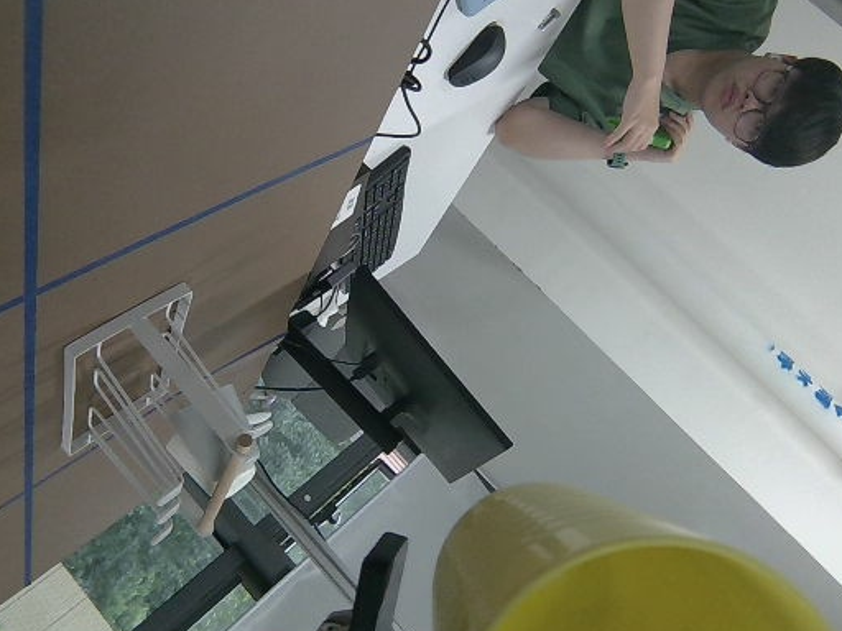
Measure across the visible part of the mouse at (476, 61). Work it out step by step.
Real size: about 10.2 cm
Edges: (456, 86), (503, 31)
Apparent size = sqrt((503 - 456)^2 + (86 - 31)^2) = 72 px
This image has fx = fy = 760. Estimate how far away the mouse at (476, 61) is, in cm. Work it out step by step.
Depth = focal length * real size / apparent size = 760 * 10.2 / 72 = 107.7 cm
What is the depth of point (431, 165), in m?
1.414
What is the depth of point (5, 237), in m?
0.500
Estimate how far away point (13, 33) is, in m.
0.384
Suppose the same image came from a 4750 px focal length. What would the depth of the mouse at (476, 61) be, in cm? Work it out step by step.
Depth = focal length * real size / apparent size = 4750 * 10.2 / 72 = 672.9 cm
